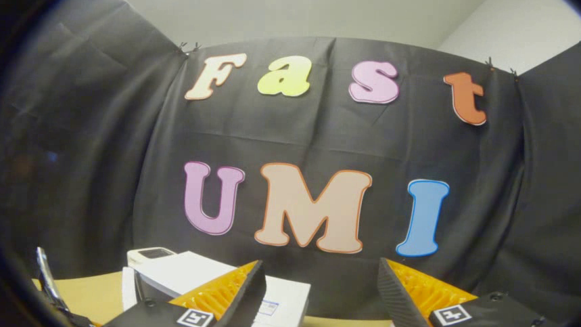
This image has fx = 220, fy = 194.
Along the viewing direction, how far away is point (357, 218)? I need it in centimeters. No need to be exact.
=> 63 cm.
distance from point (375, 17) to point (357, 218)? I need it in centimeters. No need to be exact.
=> 177 cm.
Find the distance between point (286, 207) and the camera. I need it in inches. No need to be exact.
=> 27 in.
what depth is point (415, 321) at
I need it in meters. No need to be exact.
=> 0.06 m.
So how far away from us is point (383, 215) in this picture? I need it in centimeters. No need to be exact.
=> 61 cm.
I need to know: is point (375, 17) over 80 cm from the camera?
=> Yes.
